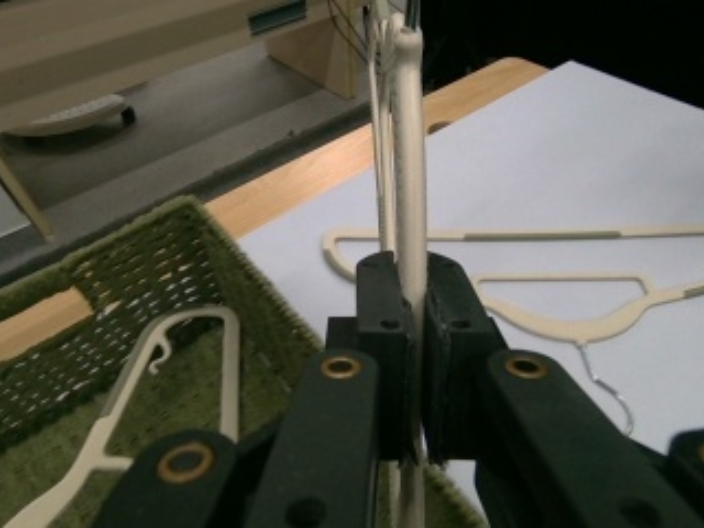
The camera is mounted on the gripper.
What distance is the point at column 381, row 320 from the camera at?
Approximately 8.3 centimetres.
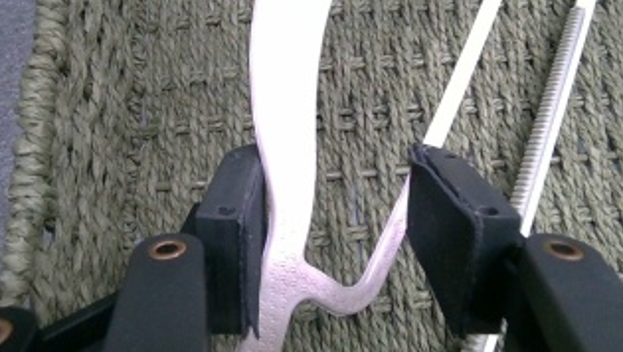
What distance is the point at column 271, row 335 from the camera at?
Approximately 9.3 centimetres.
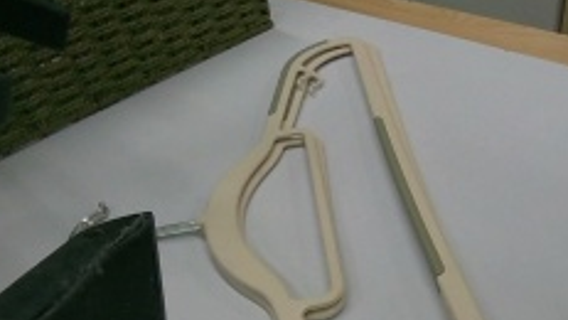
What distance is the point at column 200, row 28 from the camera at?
Approximately 49.1 centimetres.
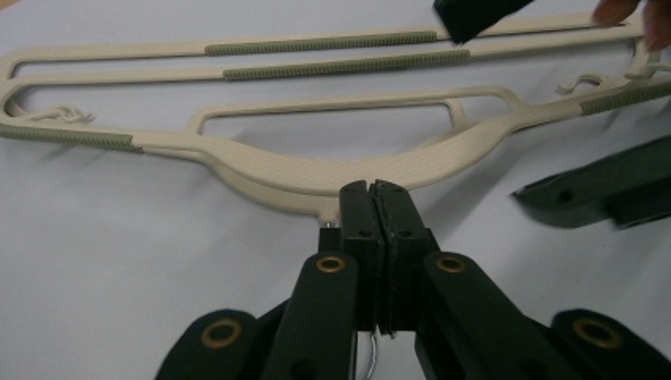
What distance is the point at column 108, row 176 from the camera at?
Approximately 18.3 centimetres.
